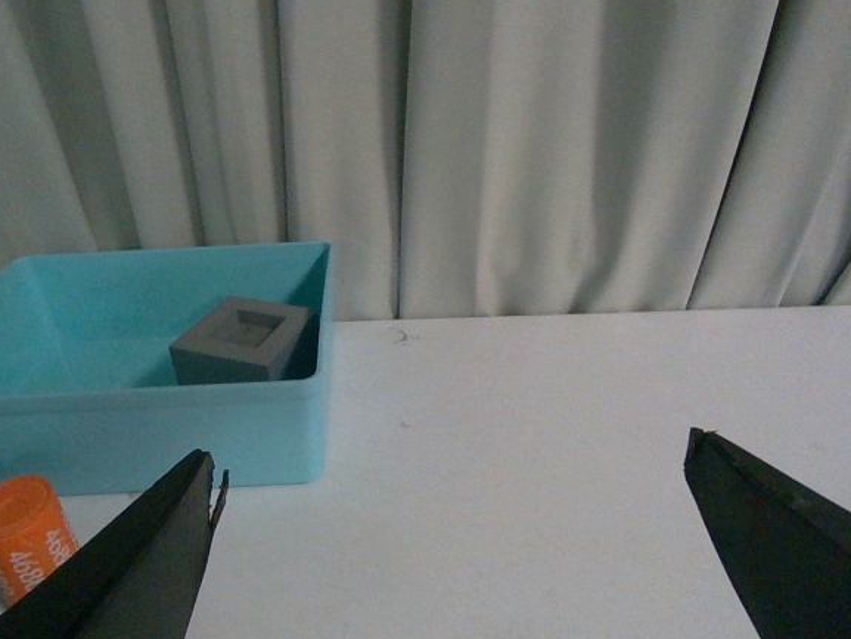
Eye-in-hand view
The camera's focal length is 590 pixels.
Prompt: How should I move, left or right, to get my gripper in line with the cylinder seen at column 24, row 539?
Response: left

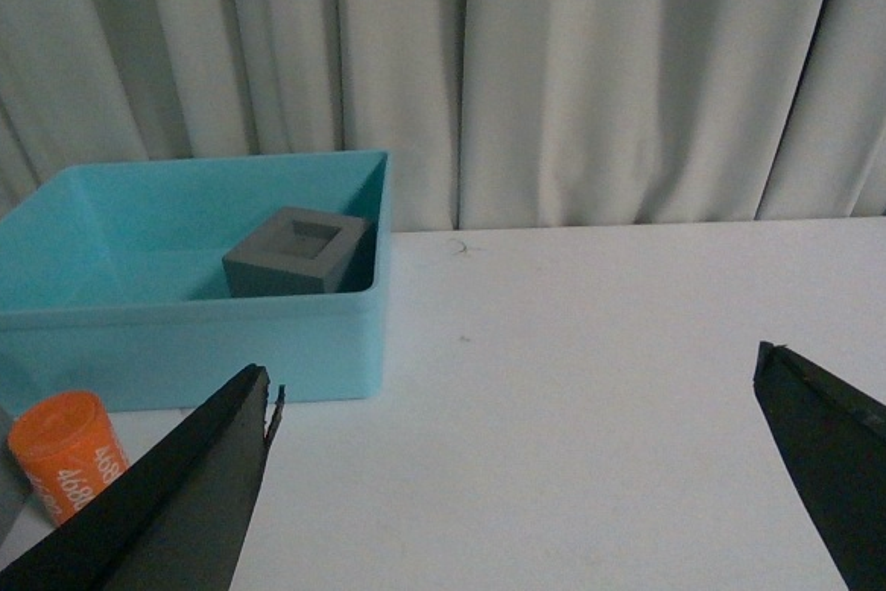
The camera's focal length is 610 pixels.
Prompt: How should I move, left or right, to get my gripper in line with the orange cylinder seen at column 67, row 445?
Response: left

